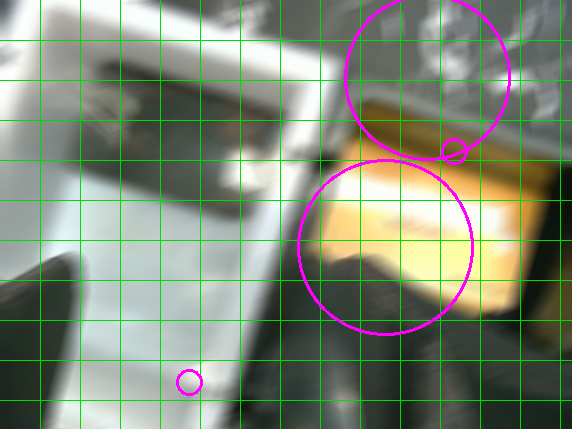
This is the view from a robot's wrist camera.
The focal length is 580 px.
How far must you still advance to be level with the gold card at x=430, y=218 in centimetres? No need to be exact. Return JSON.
{"estimate_cm": 7}
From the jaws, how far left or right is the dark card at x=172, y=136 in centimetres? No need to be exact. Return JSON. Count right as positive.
{"right_cm": -2}
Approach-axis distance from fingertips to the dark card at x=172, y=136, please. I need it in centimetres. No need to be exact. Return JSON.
{"estimate_cm": 12}
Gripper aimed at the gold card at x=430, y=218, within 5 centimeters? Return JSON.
{"estimate": false}
